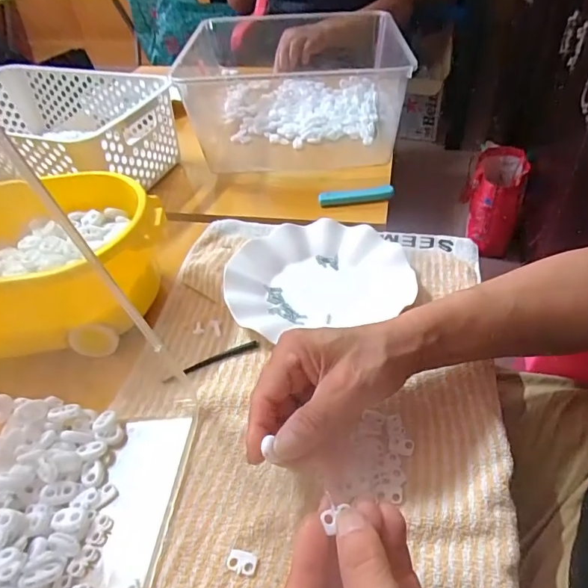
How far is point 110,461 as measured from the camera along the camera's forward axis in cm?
34.9

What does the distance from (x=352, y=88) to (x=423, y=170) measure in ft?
3.382

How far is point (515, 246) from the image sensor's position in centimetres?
121.4

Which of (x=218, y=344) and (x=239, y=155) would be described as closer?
(x=218, y=344)

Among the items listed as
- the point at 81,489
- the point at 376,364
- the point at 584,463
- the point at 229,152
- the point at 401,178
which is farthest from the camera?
the point at 401,178

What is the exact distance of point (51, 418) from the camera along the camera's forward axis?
354 mm

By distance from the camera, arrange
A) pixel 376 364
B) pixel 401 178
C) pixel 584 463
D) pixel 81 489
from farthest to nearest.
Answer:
pixel 401 178
pixel 584 463
pixel 81 489
pixel 376 364

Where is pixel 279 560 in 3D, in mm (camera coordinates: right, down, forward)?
(-9, 171, 282)

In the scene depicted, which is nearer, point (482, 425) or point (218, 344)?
point (482, 425)

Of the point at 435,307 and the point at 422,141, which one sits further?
the point at 422,141

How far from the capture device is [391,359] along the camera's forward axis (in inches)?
11.41

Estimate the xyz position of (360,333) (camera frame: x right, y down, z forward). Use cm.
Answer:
(4.6, 2.7, 30.1)

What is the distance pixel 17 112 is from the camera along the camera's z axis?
75.7cm

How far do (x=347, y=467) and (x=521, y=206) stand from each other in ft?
3.468

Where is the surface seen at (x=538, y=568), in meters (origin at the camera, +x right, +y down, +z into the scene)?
(0.191, 0.215, 0.329)

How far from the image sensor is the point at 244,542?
0.292m

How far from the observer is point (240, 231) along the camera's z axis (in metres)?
0.561

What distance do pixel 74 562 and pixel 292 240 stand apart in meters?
0.349

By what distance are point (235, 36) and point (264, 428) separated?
1.363 meters

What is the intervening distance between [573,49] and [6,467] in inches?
47.42

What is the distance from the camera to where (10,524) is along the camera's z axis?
0.953ft

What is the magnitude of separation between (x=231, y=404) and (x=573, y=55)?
1.072 metres

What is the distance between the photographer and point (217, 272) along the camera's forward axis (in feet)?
1.598
